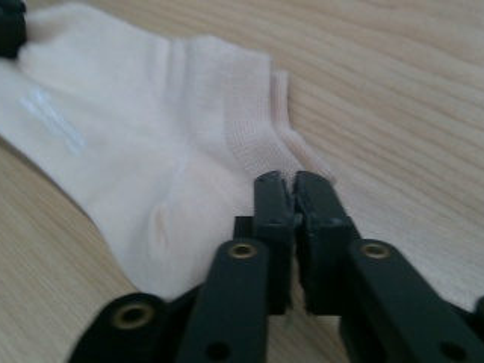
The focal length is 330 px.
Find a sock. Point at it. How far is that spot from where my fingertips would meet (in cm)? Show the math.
Where the fingertips would meet: pixel (288, 206), depth ≈ 11.2 cm
Sock: pixel (144, 114), depth ≈ 14.3 cm
Forward = object depth − fingertip depth = 14.3 − 11.2 = 3.1 cm
Right of the fingertips ≈ -6.0 cm
Down from the fingertips ≈ -3.8 cm
Distance = √(forward² + right² + down²) = √(3.1² + (-6.0)² + (-3.8)²) = 7.7 cm
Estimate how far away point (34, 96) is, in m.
0.16
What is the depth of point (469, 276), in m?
0.10
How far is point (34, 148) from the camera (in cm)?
14.2
